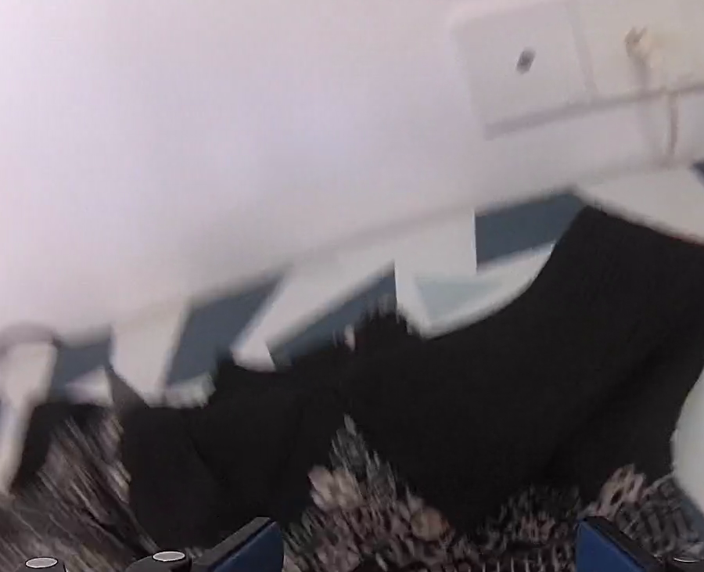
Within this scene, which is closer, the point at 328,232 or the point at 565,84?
the point at 565,84

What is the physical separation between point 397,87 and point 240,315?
23.3cm

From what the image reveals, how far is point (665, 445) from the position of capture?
0.23m

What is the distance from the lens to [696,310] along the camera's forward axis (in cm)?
27.2

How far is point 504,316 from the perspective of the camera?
0.34m

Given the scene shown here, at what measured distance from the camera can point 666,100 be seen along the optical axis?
1.240 ft

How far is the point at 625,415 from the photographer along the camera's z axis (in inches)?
9.86

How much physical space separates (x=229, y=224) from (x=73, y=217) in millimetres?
152

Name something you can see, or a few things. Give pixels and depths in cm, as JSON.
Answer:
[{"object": "socket strip", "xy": [653, 54], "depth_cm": 35.9}]

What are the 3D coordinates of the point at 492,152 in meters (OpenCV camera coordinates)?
(0.103, -0.103, 0.428)

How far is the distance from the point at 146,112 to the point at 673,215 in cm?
40.3

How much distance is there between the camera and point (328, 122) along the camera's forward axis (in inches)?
16.90

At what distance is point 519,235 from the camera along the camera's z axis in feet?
1.40

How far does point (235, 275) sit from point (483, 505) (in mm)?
331

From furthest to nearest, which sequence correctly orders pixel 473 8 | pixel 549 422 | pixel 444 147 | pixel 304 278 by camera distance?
pixel 304 278
pixel 444 147
pixel 473 8
pixel 549 422

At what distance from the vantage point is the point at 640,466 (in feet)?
0.75

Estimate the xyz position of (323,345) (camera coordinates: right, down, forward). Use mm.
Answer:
(-20, 41, 408)

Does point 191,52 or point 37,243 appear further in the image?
point 37,243
